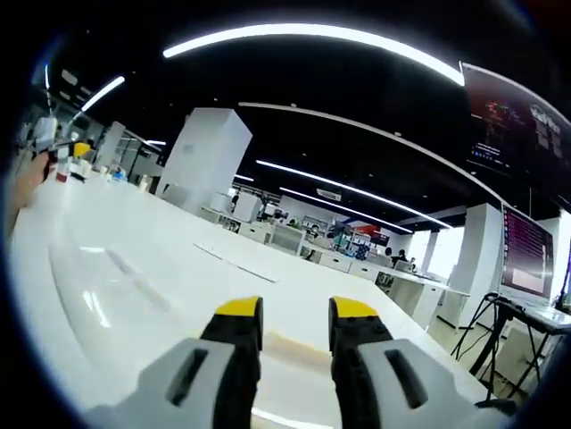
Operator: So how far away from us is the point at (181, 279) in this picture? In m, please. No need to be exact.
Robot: 0.3 metres
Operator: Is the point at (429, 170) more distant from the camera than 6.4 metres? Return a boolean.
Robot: false
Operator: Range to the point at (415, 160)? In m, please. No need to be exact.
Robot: 2.7 metres
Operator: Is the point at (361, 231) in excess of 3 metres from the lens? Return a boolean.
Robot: true
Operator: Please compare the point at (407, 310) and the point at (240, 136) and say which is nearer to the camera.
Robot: the point at (407, 310)
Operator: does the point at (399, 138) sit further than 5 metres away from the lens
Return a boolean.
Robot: false
